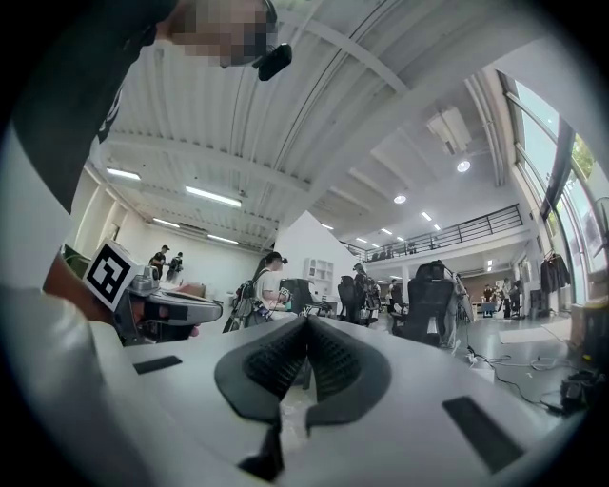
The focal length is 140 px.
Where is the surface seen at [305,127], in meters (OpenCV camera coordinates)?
(-0.009, -1.486, 1.522)

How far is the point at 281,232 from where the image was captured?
3.702 m

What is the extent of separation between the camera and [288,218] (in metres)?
3.321

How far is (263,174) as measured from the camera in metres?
2.150

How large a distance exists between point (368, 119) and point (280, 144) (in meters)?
1.199

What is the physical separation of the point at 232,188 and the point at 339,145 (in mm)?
2343

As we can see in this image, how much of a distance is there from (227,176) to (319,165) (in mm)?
1791

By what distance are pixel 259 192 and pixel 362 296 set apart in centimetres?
336.8

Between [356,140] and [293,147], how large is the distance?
0.875 metres

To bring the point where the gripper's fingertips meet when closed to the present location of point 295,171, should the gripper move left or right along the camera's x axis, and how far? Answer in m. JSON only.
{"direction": "left", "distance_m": 0.180}

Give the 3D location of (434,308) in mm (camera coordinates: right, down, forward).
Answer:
(1255, 617, 1078)

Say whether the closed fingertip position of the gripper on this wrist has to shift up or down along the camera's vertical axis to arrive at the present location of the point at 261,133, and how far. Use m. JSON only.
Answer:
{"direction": "up", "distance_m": 1.585}

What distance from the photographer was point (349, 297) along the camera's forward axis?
7.563ft

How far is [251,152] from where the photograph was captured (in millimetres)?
1939

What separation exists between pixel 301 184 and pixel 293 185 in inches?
6.04

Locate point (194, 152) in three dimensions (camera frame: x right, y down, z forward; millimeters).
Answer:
(-1793, -1496, 1730)

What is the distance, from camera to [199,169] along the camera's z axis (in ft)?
7.523

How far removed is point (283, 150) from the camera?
188.2 centimetres

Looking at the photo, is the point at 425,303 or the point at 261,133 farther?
the point at 261,133

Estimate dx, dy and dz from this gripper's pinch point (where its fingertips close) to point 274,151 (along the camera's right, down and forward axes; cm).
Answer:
(-47.3, -146.4, 180.6)

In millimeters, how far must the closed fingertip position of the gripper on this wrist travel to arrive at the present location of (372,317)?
2624

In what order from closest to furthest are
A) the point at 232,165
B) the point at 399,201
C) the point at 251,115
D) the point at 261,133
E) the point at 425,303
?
the point at 425,303 → the point at 251,115 → the point at 261,133 → the point at 232,165 → the point at 399,201

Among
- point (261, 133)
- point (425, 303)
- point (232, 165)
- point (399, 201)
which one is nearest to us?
point (425, 303)

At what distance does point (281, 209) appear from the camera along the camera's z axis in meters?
3.438

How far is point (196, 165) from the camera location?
2.175 m

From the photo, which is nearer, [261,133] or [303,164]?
[261,133]

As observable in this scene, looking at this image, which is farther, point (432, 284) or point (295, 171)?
point (295, 171)
